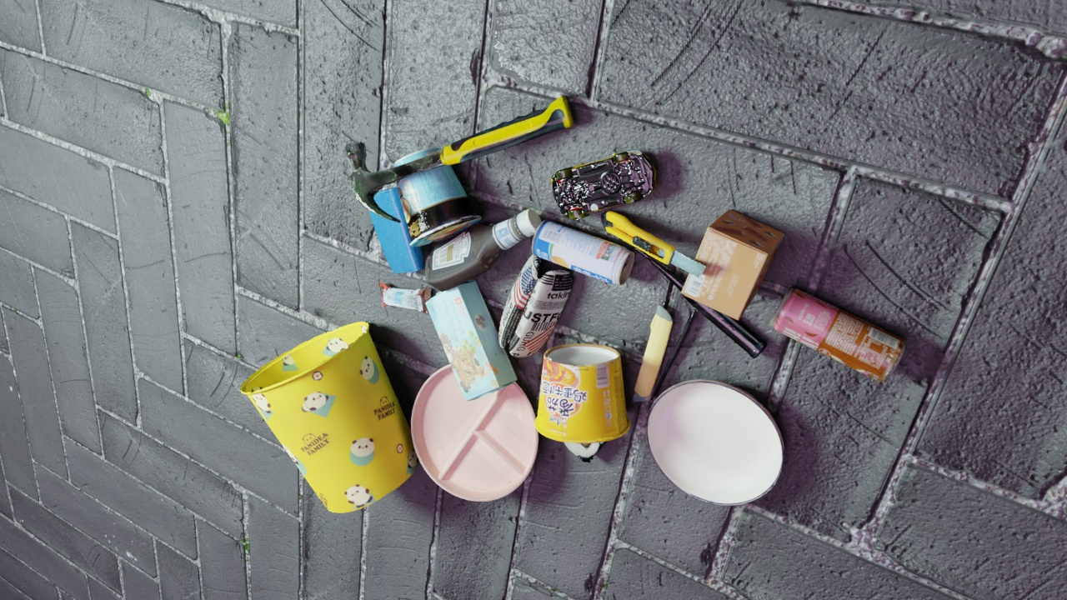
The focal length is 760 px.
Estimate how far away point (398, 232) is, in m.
1.164
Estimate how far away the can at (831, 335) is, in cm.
92.1
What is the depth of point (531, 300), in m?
1.092
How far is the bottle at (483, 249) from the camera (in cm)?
111.8
